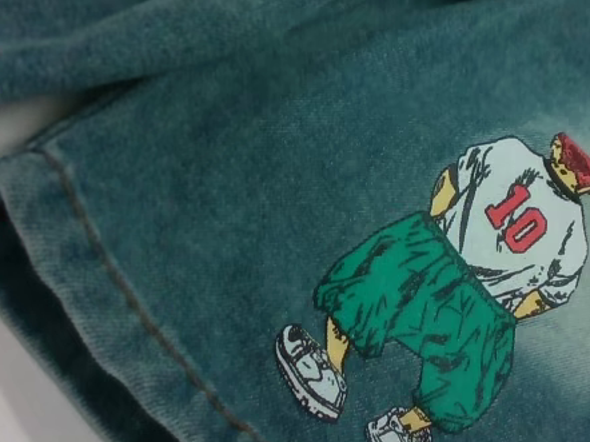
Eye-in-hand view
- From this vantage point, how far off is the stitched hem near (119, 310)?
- 190mm.
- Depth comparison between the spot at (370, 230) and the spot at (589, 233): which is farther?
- The spot at (589, 233).
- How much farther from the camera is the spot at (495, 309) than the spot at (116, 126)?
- 48mm.
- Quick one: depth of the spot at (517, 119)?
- 297mm.
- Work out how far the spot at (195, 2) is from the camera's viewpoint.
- 211mm.
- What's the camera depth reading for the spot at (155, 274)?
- 198mm.
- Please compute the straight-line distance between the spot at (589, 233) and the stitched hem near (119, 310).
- 178mm.
